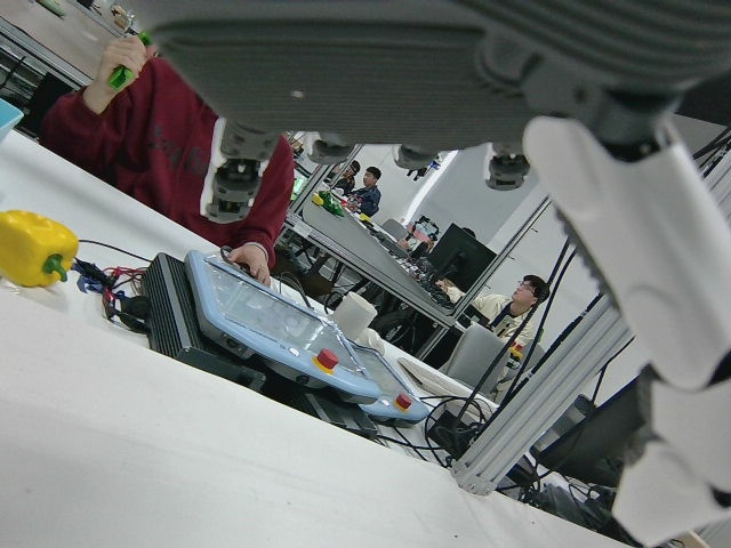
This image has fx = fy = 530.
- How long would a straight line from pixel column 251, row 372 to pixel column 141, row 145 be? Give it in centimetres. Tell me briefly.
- Between pixel column 251, row 372 and pixel column 141, row 145, the distance is 85.4 cm.
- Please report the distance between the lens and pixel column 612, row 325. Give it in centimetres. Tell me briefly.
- Pixel column 612, row 325 appears at a camera distance of 69.8 cm.
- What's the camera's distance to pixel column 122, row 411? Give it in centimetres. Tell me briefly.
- The distance between the lens and pixel column 122, row 411 is 40.5 cm.
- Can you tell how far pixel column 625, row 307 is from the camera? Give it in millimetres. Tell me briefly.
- Pixel column 625, row 307 is at a depth of 84 mm.
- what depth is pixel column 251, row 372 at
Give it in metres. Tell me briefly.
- From the viewpoint of this photo, pixel column 251, row 372 is 0.648 m away.
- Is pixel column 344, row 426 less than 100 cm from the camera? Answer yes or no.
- Yes
